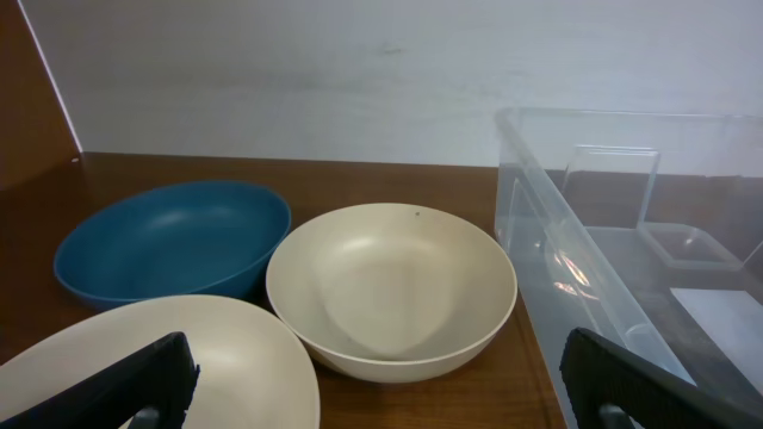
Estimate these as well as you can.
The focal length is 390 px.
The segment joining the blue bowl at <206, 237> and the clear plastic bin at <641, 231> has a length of 0.497 meters.
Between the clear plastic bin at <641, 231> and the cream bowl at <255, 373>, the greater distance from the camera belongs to the clear plastic bin.
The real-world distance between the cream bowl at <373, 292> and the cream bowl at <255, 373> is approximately 0.131 meters.
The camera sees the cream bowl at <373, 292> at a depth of 0.358 meters.
